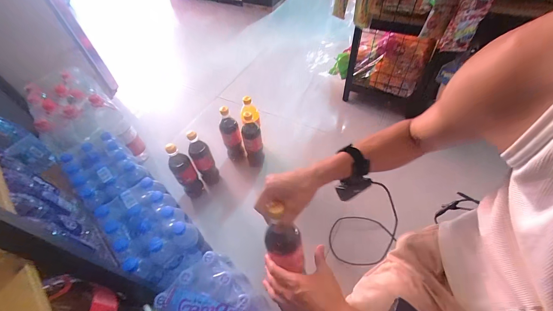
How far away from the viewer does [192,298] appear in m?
0.556

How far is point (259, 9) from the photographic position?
188.4 cm

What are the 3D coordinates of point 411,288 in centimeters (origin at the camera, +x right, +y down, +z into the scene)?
(22.1, 21.9, 41.4)

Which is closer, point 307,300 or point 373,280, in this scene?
point 307,300

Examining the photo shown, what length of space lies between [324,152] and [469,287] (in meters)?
0.979

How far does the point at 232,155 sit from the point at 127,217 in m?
0.441

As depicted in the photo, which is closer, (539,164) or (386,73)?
(539,164)

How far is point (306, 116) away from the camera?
1240 millimetres

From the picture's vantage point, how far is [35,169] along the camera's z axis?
90.2 centimetres

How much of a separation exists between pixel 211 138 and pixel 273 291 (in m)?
1.129

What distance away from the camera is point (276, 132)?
1245 mm

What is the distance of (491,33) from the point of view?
790mm

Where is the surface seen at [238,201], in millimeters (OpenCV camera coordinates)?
(-147, 180, 986)

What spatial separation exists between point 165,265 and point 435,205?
73.7 cm

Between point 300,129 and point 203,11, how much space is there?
1.858 meters

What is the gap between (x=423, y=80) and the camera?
0.977m

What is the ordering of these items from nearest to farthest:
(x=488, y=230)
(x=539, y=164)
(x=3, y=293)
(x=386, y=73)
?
(x=539, y=164) < (x=3, y=293) < (x=488, y=230) < (x=386, y=73)

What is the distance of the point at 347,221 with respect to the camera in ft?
2.728

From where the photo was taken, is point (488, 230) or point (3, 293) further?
point (488, 230)

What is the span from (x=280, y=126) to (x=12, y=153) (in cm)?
99.3

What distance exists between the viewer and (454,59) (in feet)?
2.876

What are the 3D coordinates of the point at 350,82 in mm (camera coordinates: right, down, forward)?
(330, -326, 1131)

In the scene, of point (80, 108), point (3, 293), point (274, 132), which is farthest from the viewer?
point (274, 132)
